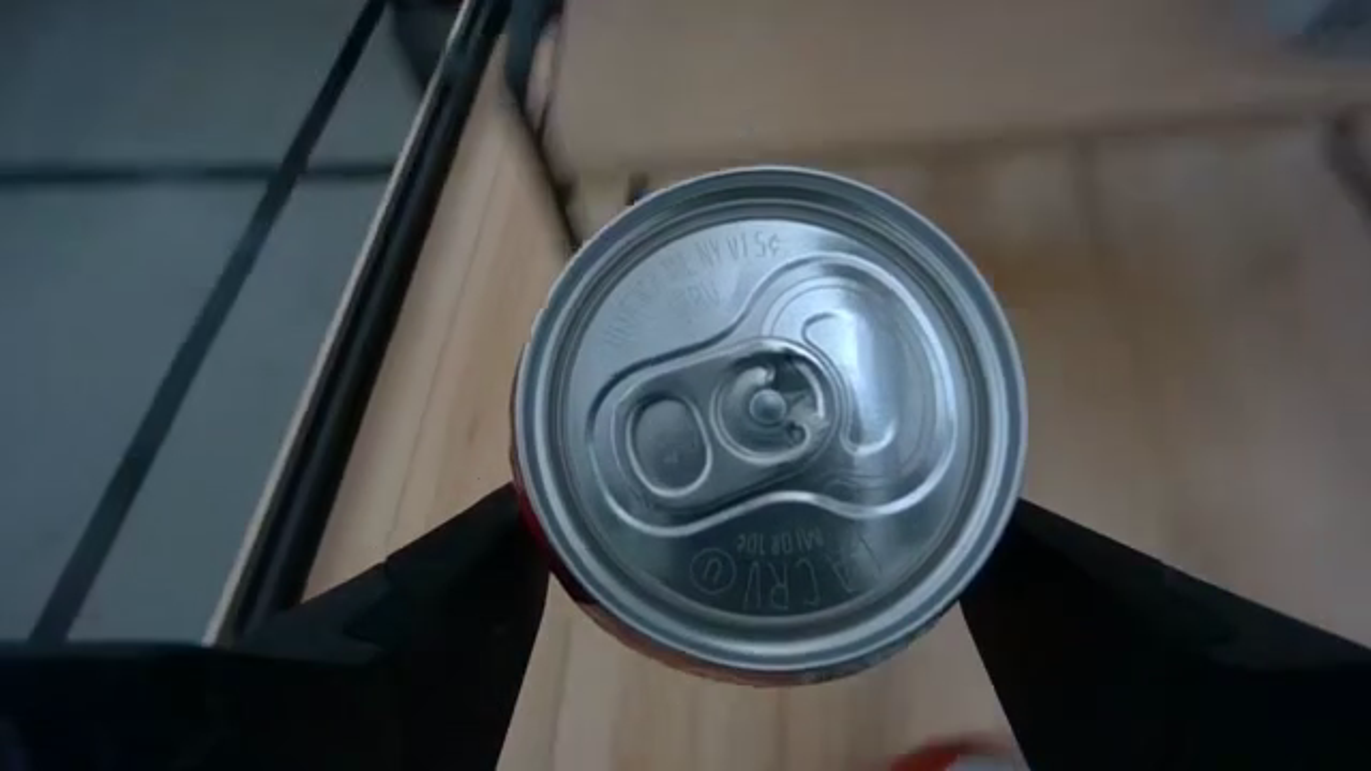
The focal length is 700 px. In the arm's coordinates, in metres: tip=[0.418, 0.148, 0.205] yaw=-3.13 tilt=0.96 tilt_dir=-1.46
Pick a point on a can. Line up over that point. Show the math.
Can: pixel (774, 416)
Going straight down, the gripper lands at: (754, 512)
Gap right in the picture ≈ 0.005 m
Gap up in the picture ≈ -0.002 m
Picture right, in the arm's axes = (cos(yaw), sin(yaw)) = (cos(-3.13), sin(-3.13)) = (-1.000, -0.012)
Picture up, in the arm's axes = (-sin(yaw), cos(yaw)) = (0.012, -1.000)
Move = gap right · picture right + gap up · picture up = 0.005 · (-1.000, -0.012) + (-0.002) · (0.012, -1.000) = (-0.005, 0.002) m
New position = tip + move = (0.418, 0.148) + (-0.005, 0.002) = (0.413, 0.150) m
Distance to move = √((-0.005)² + 0.002²) = 0.005 m
Lined up to begin with (within 0.02 m)? 0.005 < 0.02, so yes
